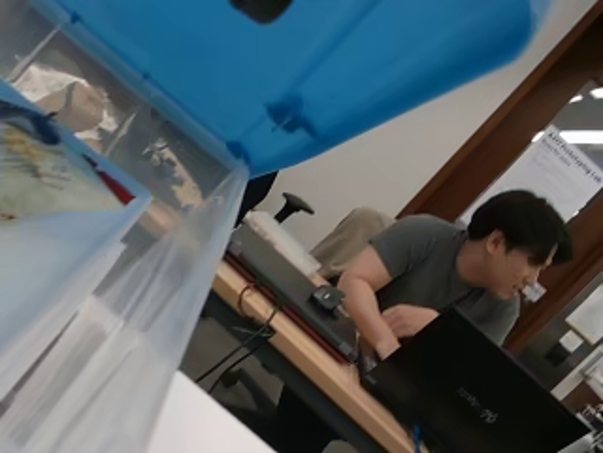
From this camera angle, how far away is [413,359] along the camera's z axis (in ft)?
3.597

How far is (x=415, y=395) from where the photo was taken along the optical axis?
112.0 cm

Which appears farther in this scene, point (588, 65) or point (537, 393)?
point (588, 65)

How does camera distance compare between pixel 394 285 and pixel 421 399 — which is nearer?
pixel 421 399

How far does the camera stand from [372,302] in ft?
4.852

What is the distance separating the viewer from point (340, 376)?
3.600ft

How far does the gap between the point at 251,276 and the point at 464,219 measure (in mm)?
2319

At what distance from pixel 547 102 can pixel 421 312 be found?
7.107 ft

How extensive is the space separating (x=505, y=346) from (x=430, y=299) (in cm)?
187.0

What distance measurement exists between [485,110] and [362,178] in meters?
0.754

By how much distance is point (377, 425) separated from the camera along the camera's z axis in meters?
1.058

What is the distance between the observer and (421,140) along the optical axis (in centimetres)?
316.6

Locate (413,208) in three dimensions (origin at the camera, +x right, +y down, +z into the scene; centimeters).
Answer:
(60.6, -9.9, 317.7)

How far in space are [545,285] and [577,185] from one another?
0.574 metres

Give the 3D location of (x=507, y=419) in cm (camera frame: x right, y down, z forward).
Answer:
(38.3, 36.5, 108.7)

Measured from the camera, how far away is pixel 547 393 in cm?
104.9

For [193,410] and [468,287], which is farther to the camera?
[468,287]

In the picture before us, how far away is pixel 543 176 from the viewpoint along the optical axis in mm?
3160

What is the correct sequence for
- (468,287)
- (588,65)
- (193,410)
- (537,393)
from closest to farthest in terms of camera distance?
1. (193,410)
2. (537,393)
3. (468,287)
4. (588,65)

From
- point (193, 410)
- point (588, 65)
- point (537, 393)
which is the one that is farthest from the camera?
point (588, 65)

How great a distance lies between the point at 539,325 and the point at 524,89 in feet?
4.197

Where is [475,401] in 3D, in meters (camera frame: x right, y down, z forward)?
(0.324, 0.331, 1.091)

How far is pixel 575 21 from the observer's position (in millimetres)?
3082
